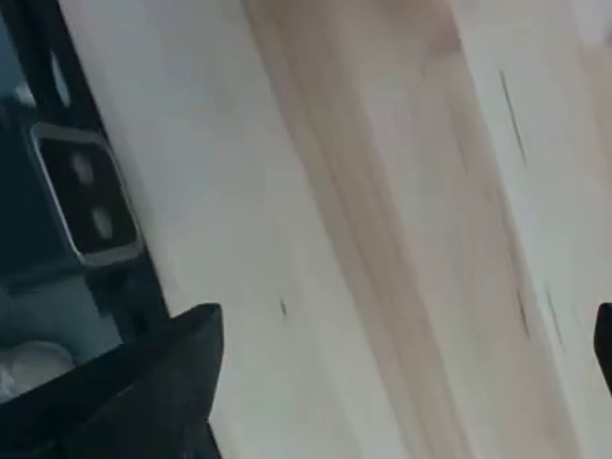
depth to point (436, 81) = 8.1 in
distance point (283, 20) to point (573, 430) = 8.0 in
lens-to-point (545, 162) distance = 8.1 in
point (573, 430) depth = 8.2 in
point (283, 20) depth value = 8.2 in
